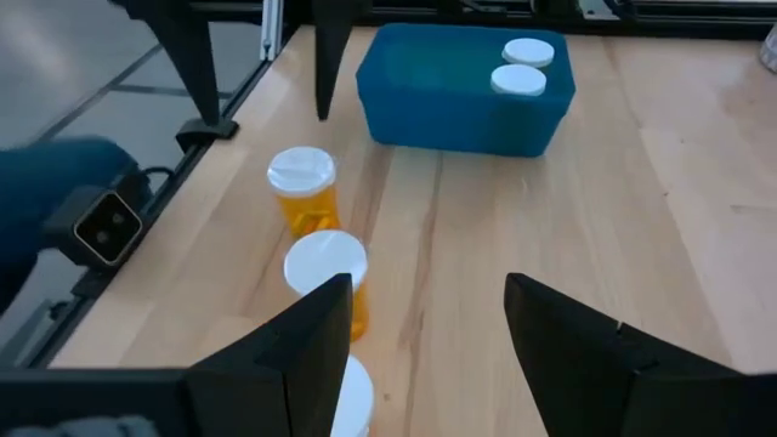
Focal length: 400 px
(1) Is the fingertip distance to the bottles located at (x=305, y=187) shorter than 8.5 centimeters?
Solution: Nope.
